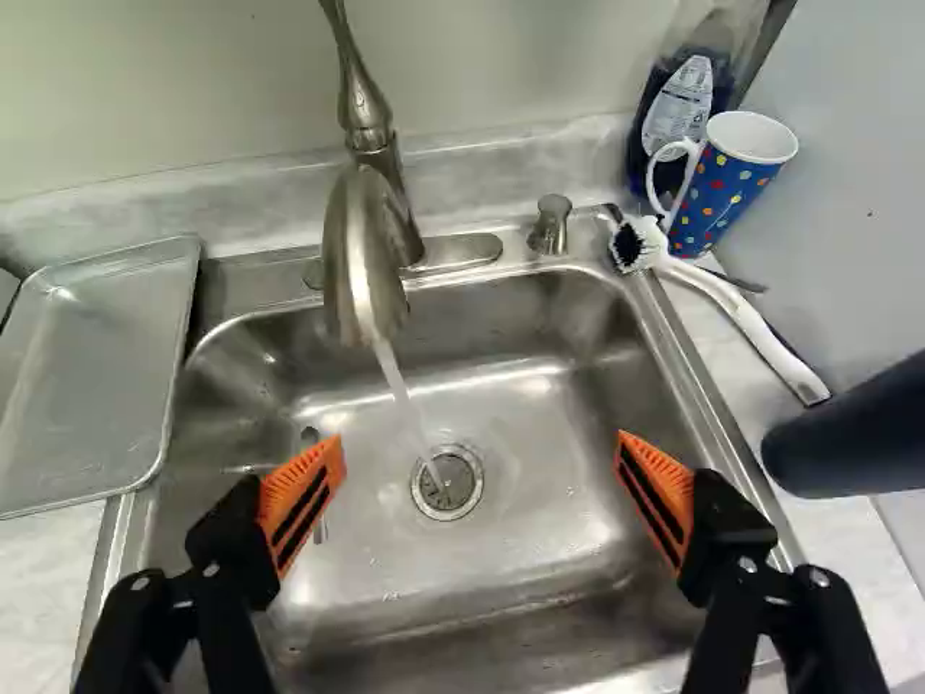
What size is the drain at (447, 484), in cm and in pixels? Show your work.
Physical size ≈ 11.1 cm
Edge pixels: (447, 444), (447, 519)
Size in the image = 519 − 444 = 75 px
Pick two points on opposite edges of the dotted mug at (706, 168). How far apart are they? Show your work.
Physical size ≈ 10.5 cm
Edge pixels: (676, 142), (748, 206)
Size in the image = √((748 − 676)² + (206 − 142)²) = 96 px
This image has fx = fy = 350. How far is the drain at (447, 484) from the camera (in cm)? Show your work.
Depth = focal length × physical size / size in the image = 350 × 11.1 / 75 = 51.8 cm
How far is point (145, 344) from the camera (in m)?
0.39
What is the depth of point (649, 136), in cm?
40.6
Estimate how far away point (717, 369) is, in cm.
37.8
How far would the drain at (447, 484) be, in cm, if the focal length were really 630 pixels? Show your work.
Depth = focal length × physical size / size in the image = 630 × 11.1 / 75 = 93.2 cm
